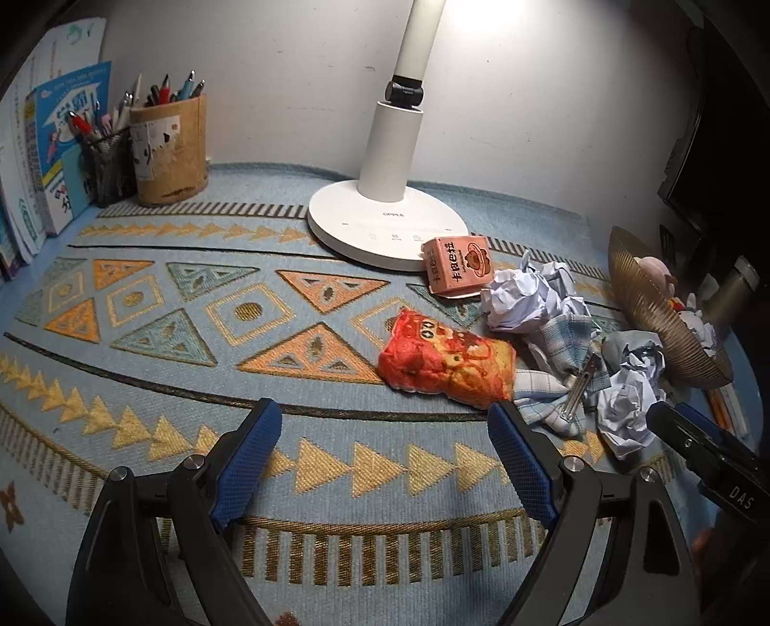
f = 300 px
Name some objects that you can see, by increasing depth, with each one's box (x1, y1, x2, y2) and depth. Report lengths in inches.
red snack bag: [377, 308, 516, 409]; 6.2 in
plaid cloth: [513, 313, 610, 437]; 6.6 in
crumpled white paper: [481, 250, 590, 334]; 7.1 in
wooden pen holder: [130, 95, 208, 206]; 7.9 in
pink small box: [422, 236, 494, 296]; 8.4 in
white desk lamp: [308, 0, 468, 272]; 10.1 in

